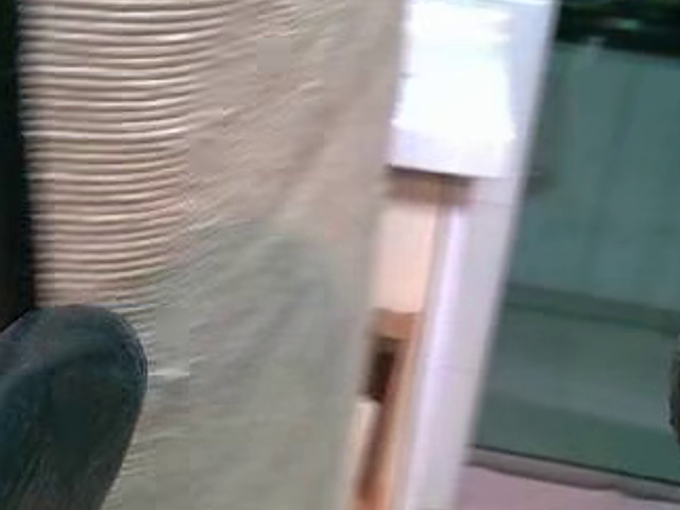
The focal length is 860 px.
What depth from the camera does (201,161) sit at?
13.1cm

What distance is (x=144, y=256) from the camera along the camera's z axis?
12.8cm

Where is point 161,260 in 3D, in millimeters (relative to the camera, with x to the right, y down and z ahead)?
(-27, 1, 130)

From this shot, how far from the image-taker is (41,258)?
12.1 centimetres

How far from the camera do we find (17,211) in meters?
0.12

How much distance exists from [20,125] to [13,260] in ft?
0.06

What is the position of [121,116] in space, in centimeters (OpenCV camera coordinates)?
(-3.0, -1.9, 11.8)

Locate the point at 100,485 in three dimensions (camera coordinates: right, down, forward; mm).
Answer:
(-26, 25, 93)

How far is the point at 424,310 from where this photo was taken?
717 millimetres

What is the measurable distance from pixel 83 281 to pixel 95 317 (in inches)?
1.29

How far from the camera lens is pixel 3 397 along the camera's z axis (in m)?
0.07

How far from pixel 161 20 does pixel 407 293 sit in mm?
605

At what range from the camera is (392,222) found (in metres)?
0.69

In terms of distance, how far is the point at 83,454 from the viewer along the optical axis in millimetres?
84

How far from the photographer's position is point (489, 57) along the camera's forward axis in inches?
37.64
